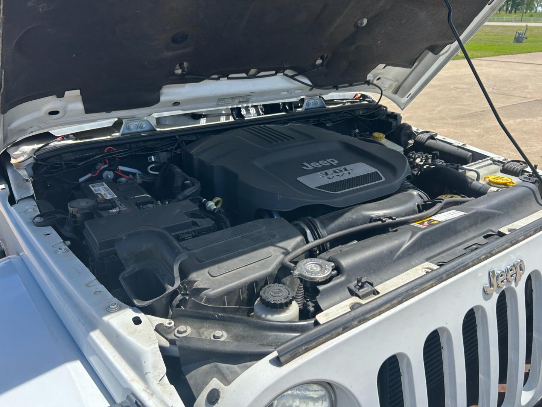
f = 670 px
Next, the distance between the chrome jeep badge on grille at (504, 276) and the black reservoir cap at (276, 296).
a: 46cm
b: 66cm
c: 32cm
a
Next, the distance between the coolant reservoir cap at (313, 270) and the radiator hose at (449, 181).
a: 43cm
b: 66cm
b
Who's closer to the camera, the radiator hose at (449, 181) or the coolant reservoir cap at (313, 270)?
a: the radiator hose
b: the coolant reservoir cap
b
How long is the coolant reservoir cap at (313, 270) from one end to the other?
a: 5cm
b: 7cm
b
